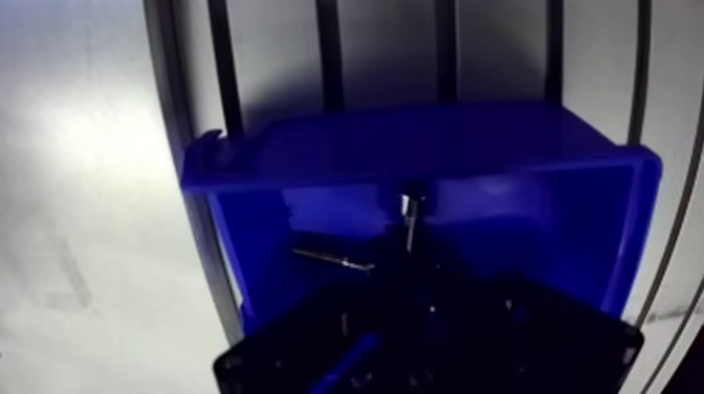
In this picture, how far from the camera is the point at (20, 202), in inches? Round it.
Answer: 9 inches
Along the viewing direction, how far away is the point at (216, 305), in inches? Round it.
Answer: 9 inches
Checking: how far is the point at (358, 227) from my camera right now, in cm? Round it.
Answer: 20 centimetres
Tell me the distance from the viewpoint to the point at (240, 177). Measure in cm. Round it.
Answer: 12 centimetres
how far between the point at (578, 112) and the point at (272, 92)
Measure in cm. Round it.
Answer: 14 centimetres
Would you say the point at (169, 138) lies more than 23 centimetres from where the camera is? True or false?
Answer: false
